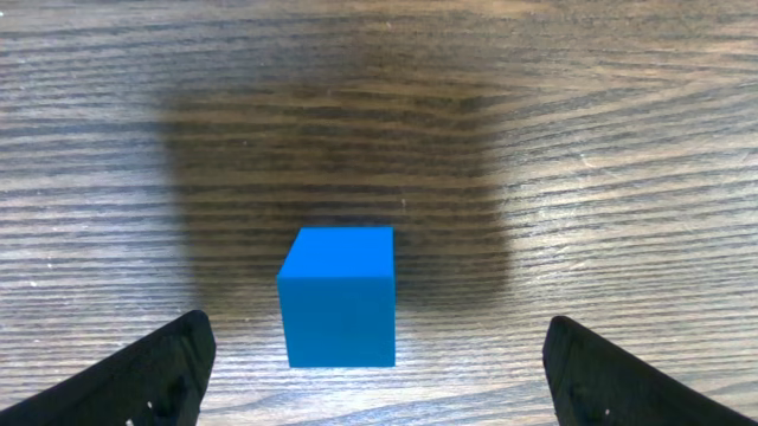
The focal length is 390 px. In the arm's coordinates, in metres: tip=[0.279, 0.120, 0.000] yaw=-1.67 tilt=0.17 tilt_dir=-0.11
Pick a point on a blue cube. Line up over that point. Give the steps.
Blue cube: at (340, 295)
Where the gripper would land: (378, 336)
Error right in the picture ≈ -0.009 m
Error up in the picture ≈ 0.018 m
Picture right, in the arm's axes = (cos(yaw), sin(yaw)) = (cos(-1.67), sin(-1.67)) = (-0.099, -0.995)
Picture up, in the arm's axes = (-sin(yaw), cos(yaw)) = (0.995, -0.099)
Move = error right × picture right + error up × picture up = -0.009 × (-0.099, -0.995) + 0.018 × (0.995, -0.099) = (0.019, 0.007) m
New position = tip + move = (0.279, 0.120) + (0.019, 0.007) = (0.298, 0.127) m
Length of the move = √(0.019² + 0.007²) = 0.02025 m
Lined up before moving (within 0.02 m)? 0.02025 ≥ 0.02, so no
